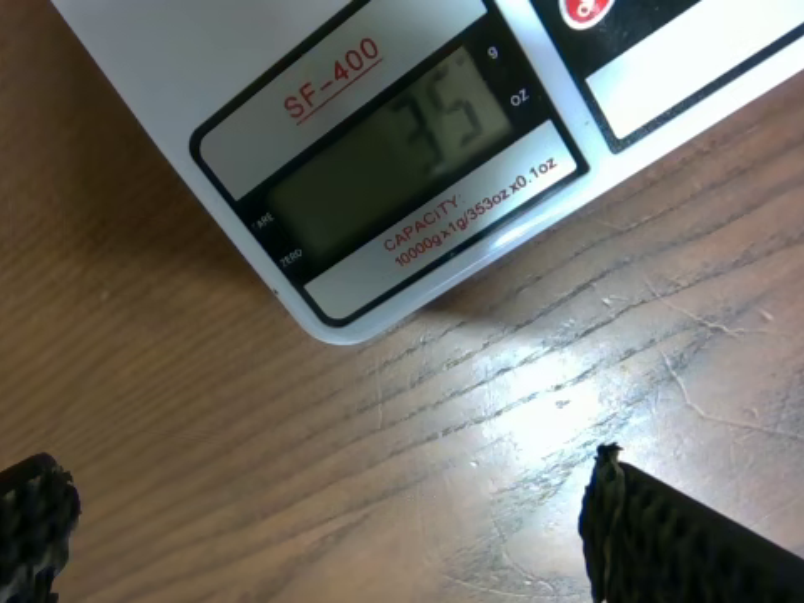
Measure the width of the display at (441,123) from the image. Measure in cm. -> 1.9 centimetres
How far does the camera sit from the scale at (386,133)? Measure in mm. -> 114 millimetres
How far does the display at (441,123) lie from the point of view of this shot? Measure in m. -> 0.113 metres
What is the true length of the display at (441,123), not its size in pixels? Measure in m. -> 0.051 metres
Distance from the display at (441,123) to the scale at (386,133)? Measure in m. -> 0.012 metres
